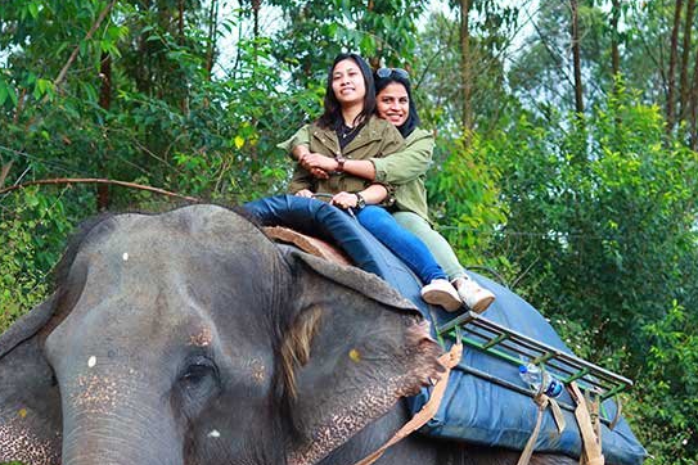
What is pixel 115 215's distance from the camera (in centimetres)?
469

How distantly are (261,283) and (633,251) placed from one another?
30.0ft

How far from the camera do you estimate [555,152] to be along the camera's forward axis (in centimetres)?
1437

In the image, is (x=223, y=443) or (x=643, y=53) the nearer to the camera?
(x=223, y=443)

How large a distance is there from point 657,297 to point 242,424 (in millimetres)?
9364

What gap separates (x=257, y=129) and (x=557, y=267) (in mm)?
3990

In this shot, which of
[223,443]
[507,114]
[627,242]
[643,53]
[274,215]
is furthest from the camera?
[643,53]

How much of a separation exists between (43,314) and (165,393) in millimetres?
800

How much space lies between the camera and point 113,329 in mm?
4075

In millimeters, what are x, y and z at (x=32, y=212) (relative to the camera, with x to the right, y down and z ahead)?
(-2113, -133, 10236)

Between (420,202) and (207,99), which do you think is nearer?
(420,202)

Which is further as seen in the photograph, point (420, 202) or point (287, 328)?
point (420, 202)

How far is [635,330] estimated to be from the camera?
43.1ft

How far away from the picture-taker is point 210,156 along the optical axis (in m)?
10.7

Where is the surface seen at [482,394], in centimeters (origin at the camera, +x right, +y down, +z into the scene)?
(46, 56, 527)

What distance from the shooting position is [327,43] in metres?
11.5

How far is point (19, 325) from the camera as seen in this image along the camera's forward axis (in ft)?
15.4

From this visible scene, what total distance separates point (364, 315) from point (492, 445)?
1.03m

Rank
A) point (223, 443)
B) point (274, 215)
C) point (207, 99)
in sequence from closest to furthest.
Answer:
point (223, 443)
point (274, 215)
point (207, 99)

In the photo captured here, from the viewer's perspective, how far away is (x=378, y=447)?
4.81m

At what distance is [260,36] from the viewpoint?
421 inches

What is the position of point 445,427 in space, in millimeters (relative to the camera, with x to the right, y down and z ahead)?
(315, 637, 5017)

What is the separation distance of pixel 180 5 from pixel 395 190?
738 cm
